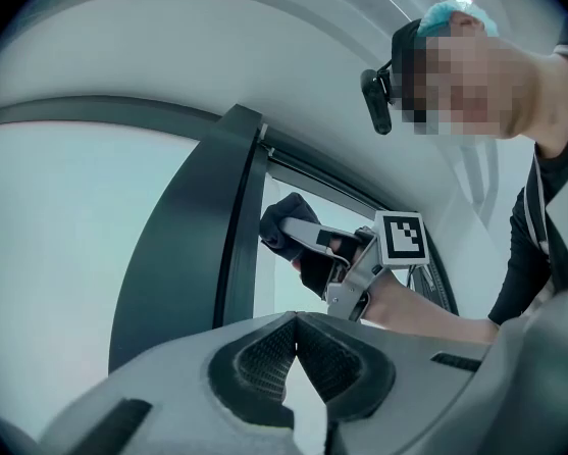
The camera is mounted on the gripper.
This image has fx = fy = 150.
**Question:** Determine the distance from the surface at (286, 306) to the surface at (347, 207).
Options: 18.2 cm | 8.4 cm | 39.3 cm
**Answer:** 39.3 cm

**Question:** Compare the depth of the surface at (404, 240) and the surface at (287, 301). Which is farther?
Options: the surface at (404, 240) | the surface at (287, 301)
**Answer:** the surface at (287, 301)

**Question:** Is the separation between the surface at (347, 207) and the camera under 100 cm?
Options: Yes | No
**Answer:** Yes

